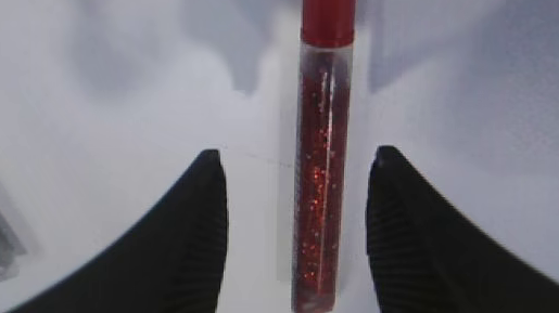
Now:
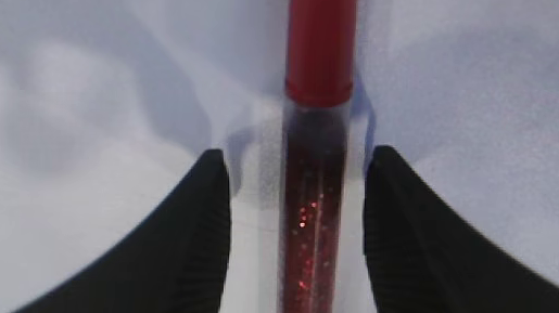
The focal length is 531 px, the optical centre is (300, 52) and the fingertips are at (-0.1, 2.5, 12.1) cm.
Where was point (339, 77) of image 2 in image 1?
[344, 25]
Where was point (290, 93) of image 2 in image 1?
[304, 37]
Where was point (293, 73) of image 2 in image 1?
[307, 20]
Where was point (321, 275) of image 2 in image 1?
[331, 196]
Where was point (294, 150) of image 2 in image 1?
[308, 84]
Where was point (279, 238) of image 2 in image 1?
[296, 165]
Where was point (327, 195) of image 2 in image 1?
[335, 125]
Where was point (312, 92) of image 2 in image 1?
[322, 37]
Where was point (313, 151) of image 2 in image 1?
[323, 86]
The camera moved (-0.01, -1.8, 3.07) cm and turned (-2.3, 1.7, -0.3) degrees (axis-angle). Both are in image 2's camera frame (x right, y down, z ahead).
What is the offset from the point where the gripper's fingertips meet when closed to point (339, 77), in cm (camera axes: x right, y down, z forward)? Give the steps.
In image 1: (344, 25)
Lens distortion: small
Corrected for the turn = (344, 25) rotated by (2.3, -1.7, 0.3) degrees = (328, 4)
Shift in y = 4 - 77 = -73 px
Pixels from centre = 4 - 52 = -48 px
Depth = (focal length * move down - pixels from centre * move ahead) / shift = (531 * (-1.8) - (-48) * 3.07) / (-73) = (-955.8 - (-147.36)) / (-73) = -808.44 / (-73) = 11.1 cm
Right of the camera = (x - centre x) * depth / focal length = (339 - 300) * 11.1 / 531 = 0.8 cm
Down from the camera = (y - centre y) * depth / focal length = (77 - 52) * 11.1 / 531 = 0.5 cm
Offset = (right, down, depth) - fingertips = (0.8, 0.5, 11.1) - (-0.1, 2.5, 12.1) = (0.9, -2.0, -1.0) cm
Between the fingers? no
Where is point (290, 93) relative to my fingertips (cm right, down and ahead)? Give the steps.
In image 1: (304, 37)
Lens distortion: small
Corrected for the turn = (304, 37) rotated by (2.3, -1.7, 0.3) degrees = (288, 16)
Shift in y = 16 - 93 = -77 px
Pixels from centre = 16 - 52 = -36 px
Depth = (focal length * move down - pixels from centre * move ahead) / shift = (531 * (-1.8) - (-36) * 3.07) / (-77) = (-955.8 - (-110.52)) / (-77) = -845.28 / (-77) = 11.0 cm
Right of the camera = (x - centre x) * depth / focal length = (290 - 300) * 11.0 / 531 = -0.2 cm
Down from the camera = (y - centre y) * depth / focal length = (93 - 52) * 11.0 / 531 = 0.8 cm
Offset = (right, down, depth) - fingertips = (-0.2, 0.8, 11.0) - (-0.1, 2.5, 12.1) = (-0.1, -1.7, -1.1) cm
Between the fingers? no
